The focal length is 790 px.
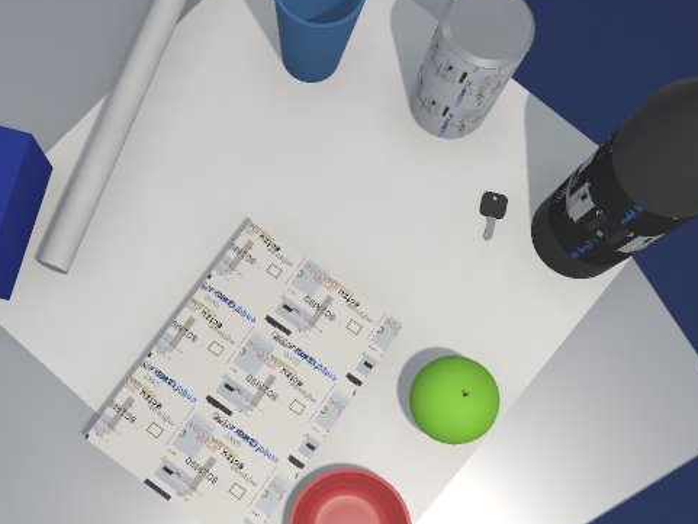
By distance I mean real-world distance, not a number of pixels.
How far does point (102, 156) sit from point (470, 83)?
11.25 inches

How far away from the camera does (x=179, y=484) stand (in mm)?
564

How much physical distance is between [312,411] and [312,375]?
0.090 feet

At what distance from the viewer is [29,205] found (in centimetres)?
60.3

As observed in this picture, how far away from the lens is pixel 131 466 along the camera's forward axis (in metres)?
0.564

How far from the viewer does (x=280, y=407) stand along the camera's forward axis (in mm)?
589

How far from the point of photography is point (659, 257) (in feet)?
4.763

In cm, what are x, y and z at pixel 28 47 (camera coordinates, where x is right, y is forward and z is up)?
(-27.2, 66.8, 18.2)

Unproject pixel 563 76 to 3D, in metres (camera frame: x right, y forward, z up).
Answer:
(0.389, 1.529, 0.337)

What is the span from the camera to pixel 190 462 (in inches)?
22.43

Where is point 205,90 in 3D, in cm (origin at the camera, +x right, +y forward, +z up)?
(-12.1, 67.2, 14.3)

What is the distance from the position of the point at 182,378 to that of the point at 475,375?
21.6 cm

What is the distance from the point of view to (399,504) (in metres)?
0.582

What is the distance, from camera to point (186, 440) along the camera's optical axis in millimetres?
574

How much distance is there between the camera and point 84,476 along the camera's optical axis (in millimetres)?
577
